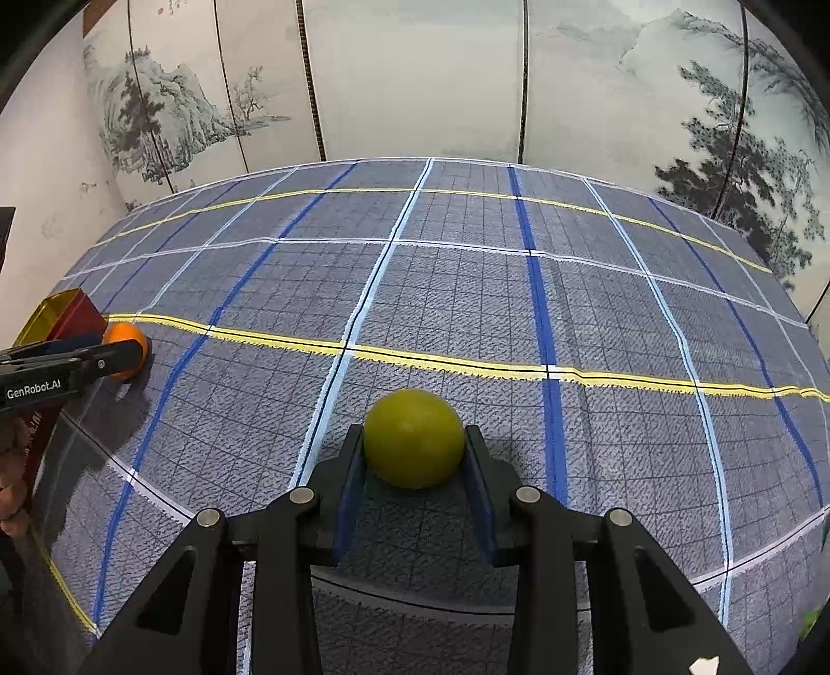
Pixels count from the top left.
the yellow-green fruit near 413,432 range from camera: 3.8 in
